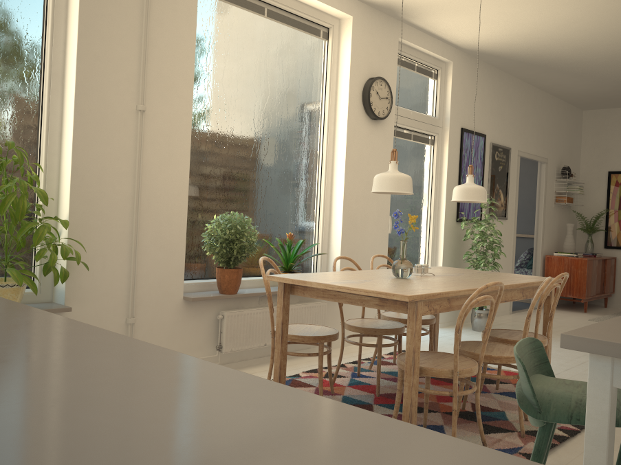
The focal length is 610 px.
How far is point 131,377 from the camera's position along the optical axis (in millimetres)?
508

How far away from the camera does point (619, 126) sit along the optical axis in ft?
28.8

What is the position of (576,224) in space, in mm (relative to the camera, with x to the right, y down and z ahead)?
(4015, -125, 9140)

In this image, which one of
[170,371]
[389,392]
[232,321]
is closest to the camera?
[170,371]

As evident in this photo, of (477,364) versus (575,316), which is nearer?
(477,364)

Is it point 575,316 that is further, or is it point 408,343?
point 575,316

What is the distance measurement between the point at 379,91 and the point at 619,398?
13.1ft

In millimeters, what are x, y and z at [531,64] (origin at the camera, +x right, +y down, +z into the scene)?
(2450, -1870, 6700)

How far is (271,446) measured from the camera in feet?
1.22

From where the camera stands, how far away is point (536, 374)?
69.3 inches

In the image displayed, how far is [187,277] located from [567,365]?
9.99ft

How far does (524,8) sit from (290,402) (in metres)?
5.28

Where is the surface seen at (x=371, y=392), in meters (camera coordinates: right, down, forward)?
(0.38, 0.99, 3.78)

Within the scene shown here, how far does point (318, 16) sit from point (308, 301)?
2286 millimetres

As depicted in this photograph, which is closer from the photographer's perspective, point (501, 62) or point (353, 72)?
point (353, 72)

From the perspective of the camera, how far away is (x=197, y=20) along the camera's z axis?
4075 mm

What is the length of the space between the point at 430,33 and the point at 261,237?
2.74 meters

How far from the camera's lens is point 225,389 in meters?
0.48

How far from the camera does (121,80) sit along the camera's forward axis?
3.50 metres

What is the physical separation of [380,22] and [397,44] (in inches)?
11.6

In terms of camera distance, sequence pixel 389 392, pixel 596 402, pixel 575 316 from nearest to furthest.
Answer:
pixel 596 402 < pixel 389 392 < pixel 575 316

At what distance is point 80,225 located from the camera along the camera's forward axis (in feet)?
11.1

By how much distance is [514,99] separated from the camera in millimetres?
7340
